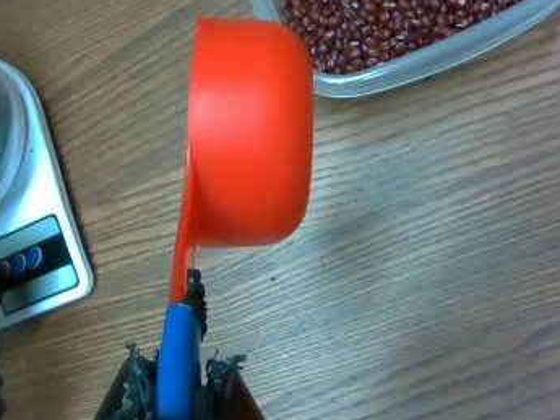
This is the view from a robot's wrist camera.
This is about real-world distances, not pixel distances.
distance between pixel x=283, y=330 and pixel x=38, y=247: 18 cm
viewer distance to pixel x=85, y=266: 36 cm
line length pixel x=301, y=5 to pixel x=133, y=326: 24 cm
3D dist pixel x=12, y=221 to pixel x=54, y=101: 10 cm
